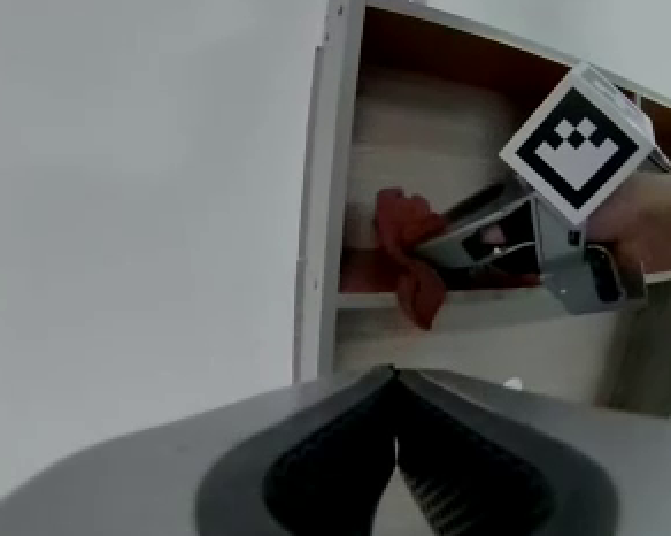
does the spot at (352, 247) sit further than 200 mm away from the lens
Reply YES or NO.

YES

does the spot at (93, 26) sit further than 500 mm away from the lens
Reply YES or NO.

NO

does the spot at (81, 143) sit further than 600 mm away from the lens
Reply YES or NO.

NO

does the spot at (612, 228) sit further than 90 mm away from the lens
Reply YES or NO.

YES

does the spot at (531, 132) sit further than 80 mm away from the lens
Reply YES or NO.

YES

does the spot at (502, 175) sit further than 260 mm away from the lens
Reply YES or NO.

YES

